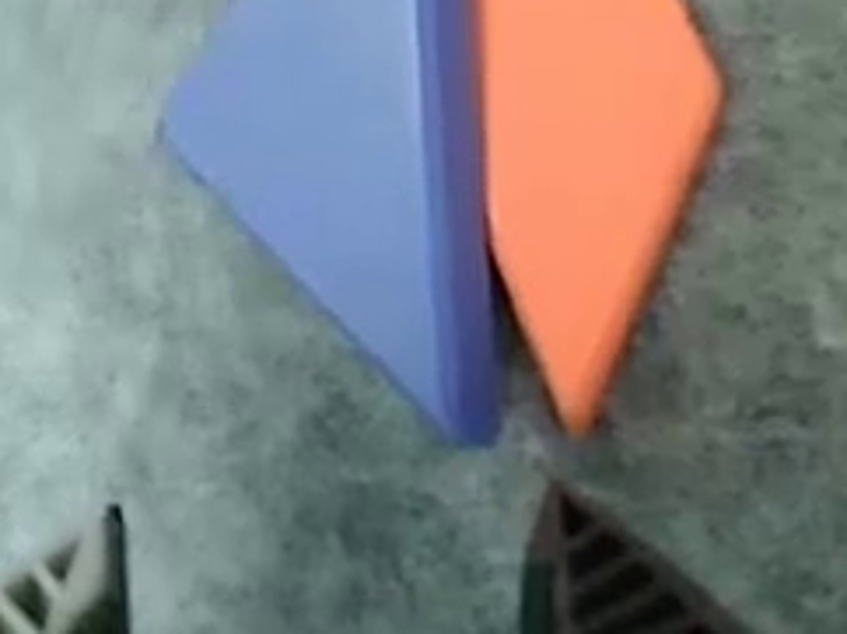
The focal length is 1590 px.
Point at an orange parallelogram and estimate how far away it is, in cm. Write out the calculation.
Location: (586, 92)
Opposite edges: (481, 69), (711, 55)
Span in the image = sqrt((711 - 481)^2 + (69 - 55)^2) = 230 px
True span ≈ 1.9 cm
Depth = focal length * true span / span in the image = 1590 * 1.9 / 230 = 13.1 cm
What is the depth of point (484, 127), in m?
0.135
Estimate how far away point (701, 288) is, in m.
0.142
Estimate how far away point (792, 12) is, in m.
0.146
